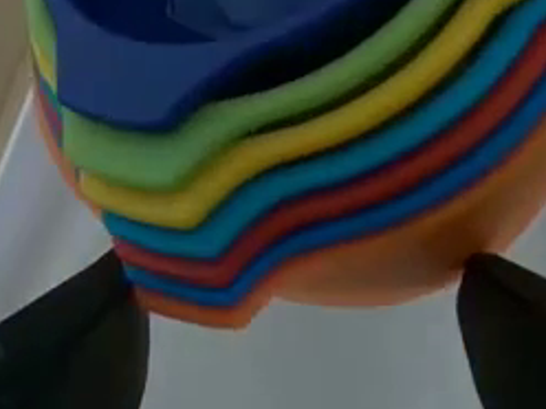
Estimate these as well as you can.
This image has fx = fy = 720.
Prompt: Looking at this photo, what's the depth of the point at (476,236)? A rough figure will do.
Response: 9 cm

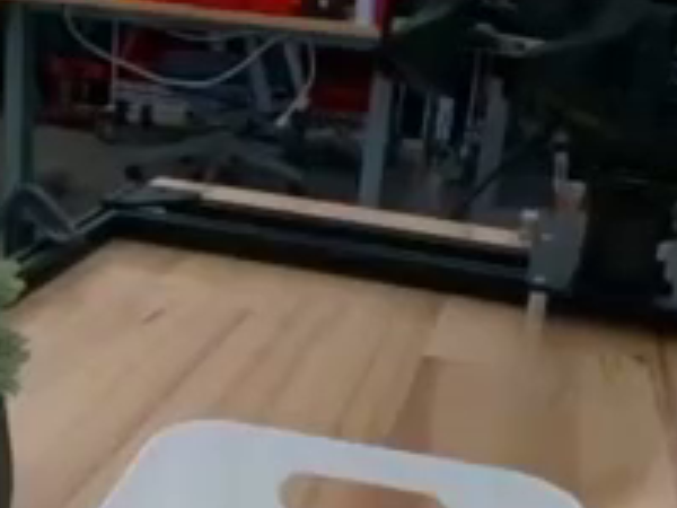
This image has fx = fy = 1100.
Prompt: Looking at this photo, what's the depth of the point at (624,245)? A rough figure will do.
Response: 73 cm

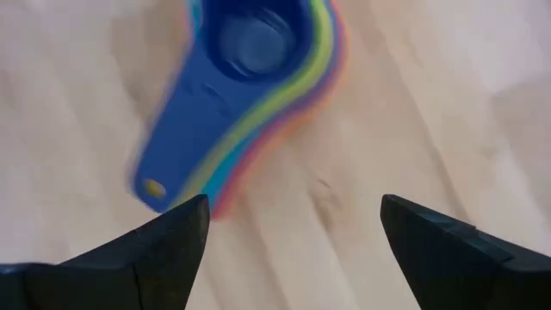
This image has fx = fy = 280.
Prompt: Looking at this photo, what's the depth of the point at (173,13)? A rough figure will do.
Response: 21 cm

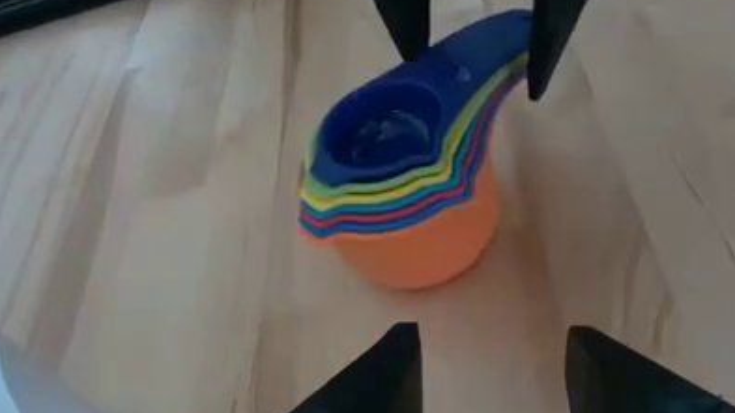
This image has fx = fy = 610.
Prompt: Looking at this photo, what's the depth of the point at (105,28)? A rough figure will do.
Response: 56 cm

